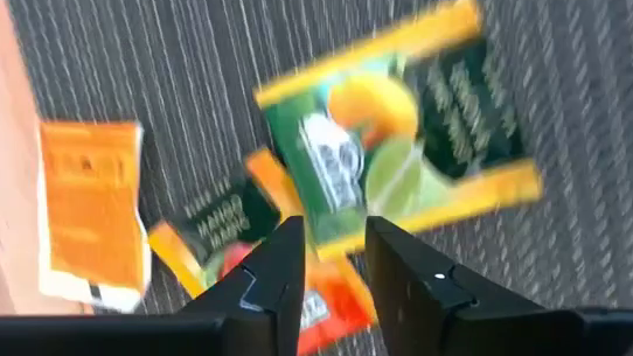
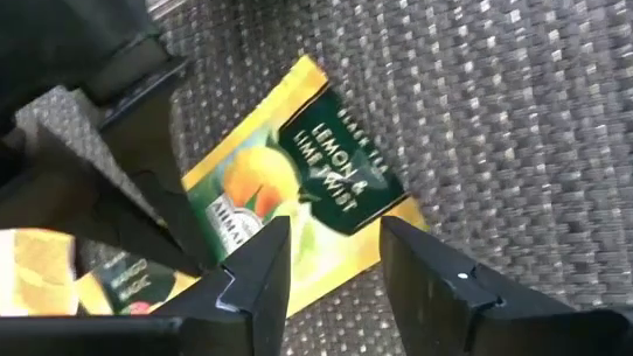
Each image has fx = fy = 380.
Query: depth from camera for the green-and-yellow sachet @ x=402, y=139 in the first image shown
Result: The green-and-yellow sachet @ x=402, y=139 in the first image shown sits about 125 millimetres away.
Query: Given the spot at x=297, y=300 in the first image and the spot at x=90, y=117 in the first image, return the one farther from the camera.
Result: the spot at x=90, y=117 in the first image
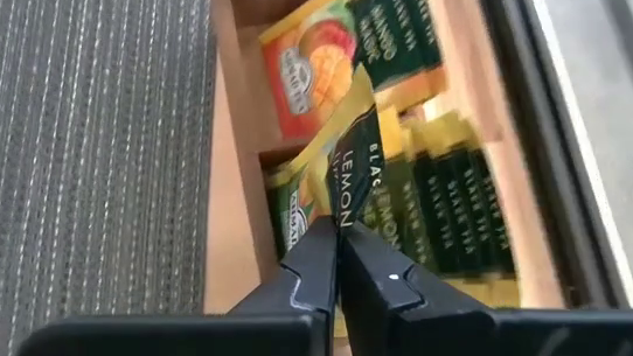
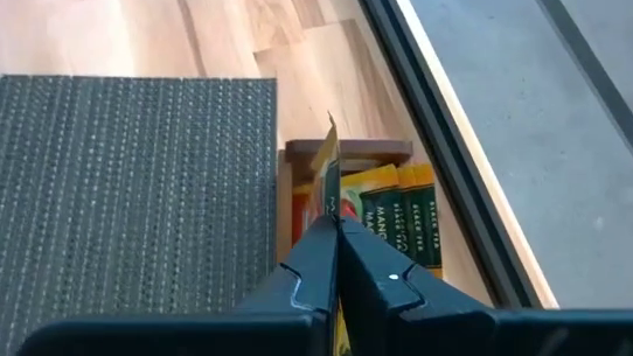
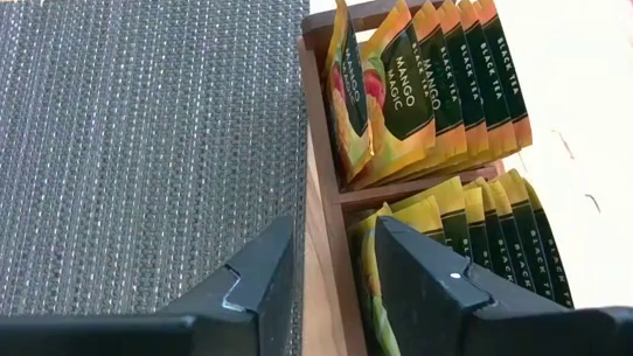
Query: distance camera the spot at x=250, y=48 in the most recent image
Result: Somewhere near 243 millimetres.
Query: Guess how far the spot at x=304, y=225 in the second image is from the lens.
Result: About 128 millimetres from the camera.
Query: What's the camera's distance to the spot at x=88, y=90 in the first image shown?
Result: Maybe 156 millimetres.
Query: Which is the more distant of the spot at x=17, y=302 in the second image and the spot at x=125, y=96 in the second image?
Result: Farther: the spot at x=17, y=302 in the second image
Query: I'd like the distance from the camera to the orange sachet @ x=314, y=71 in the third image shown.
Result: Around 167 millimetres.
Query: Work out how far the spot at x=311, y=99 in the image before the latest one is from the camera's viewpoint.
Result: About 283 millimetres from the camera.
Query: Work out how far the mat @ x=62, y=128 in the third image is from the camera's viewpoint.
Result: 182 millimetres or so.
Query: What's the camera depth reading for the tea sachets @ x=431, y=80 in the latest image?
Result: Roughly 153 millimetres.
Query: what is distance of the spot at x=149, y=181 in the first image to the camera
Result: About 155 millimetres from the camera.
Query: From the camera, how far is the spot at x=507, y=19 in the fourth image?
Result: Looks like 1501 millimetres.
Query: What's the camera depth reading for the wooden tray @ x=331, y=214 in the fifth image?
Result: I'd estimate 166 millimetres.
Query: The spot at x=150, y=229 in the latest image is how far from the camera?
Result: Its depth is about 224 millimetres.
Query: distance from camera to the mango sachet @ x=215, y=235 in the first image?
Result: Depth: 148 millimetres.
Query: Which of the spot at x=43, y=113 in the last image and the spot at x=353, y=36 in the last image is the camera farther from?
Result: The spot at x=43, y=113 in the last image is the farther one.
